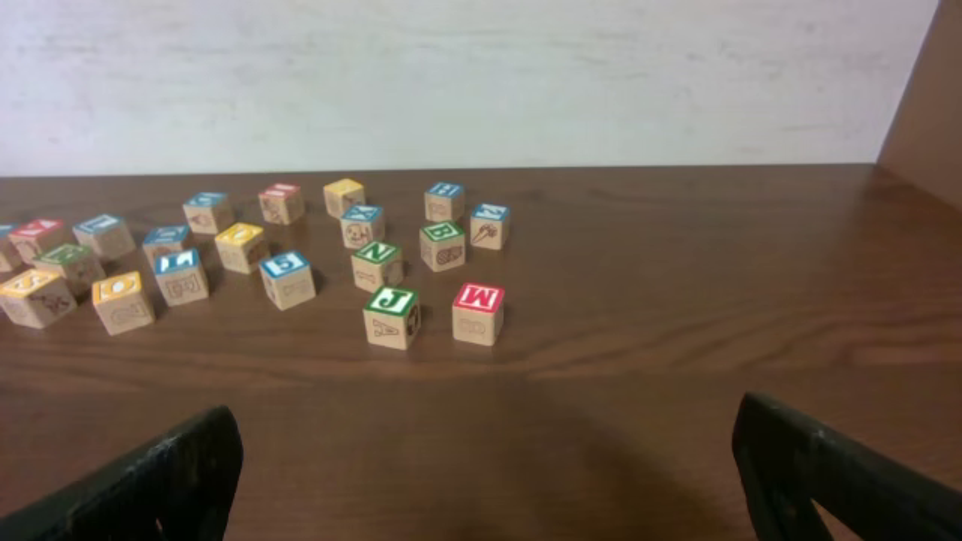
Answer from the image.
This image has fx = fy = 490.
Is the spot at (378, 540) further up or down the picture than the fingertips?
down

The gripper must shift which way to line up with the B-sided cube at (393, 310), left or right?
left

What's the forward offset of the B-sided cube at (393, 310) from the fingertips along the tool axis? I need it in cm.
21.3

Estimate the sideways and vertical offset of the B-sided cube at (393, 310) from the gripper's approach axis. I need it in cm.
5.7 left, then 9.0 down

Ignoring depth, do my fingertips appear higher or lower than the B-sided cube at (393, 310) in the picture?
lower

